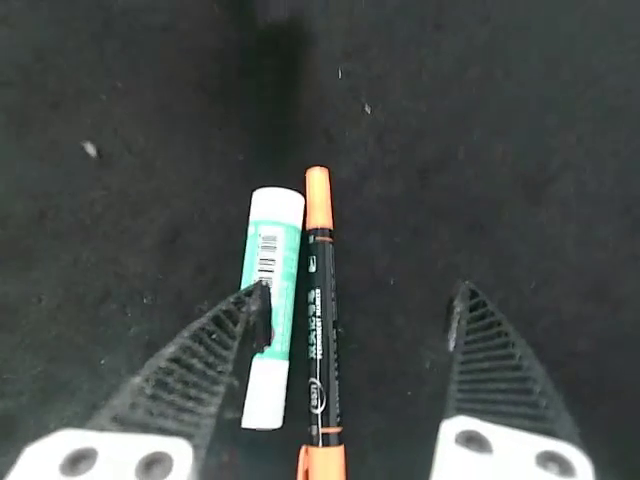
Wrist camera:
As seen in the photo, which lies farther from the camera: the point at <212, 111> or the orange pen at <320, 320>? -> point at <212, 111>
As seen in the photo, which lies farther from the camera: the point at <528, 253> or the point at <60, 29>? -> point at <60, 29>
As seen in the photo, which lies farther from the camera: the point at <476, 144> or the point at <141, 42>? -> point at <141, 42>
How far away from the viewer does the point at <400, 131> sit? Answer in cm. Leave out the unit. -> 20.2
